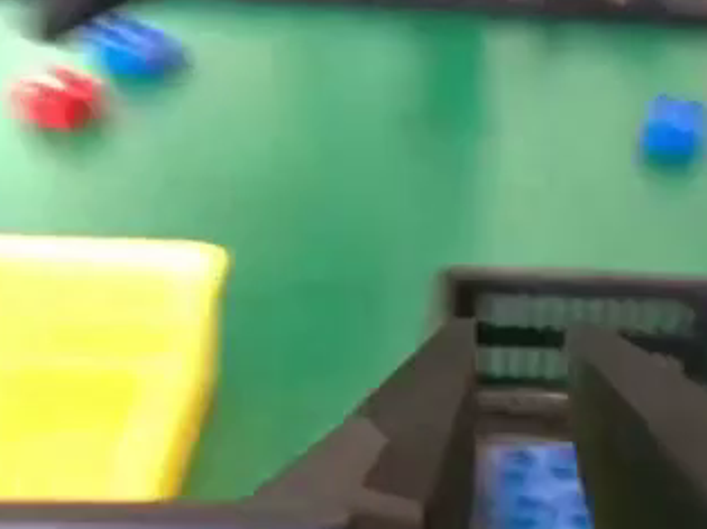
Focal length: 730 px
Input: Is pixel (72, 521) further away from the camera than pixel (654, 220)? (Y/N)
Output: N
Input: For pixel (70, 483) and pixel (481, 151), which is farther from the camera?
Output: pixel (481, 151)
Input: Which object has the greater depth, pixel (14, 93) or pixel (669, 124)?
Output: pixel (14, 93)
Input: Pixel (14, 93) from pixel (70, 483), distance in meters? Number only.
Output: 0.29
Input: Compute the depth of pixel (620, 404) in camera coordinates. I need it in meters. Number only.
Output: 0.07
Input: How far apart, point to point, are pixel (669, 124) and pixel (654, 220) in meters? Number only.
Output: 0.07
